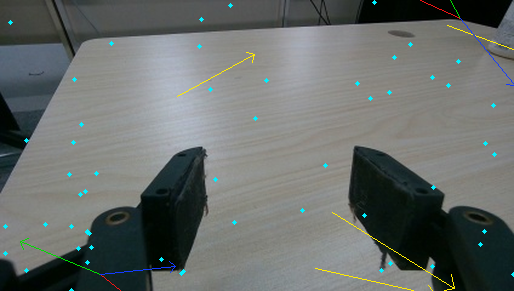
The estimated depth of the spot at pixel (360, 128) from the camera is 24.2 centimeters.
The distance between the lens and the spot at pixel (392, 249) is 7.5 centimeters.
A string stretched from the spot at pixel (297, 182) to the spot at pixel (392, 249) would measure 10.7 centimeters.
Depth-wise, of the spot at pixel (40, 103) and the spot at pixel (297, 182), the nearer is the spot at pixel (297, 182).
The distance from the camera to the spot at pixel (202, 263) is 13.2 centimeters.
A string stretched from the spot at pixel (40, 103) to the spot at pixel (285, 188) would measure 165.1 centimeters.
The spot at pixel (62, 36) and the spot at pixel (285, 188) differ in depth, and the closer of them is the spot at pixel (285, 188).
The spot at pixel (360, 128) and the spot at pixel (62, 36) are 143.9 centimeters apart.
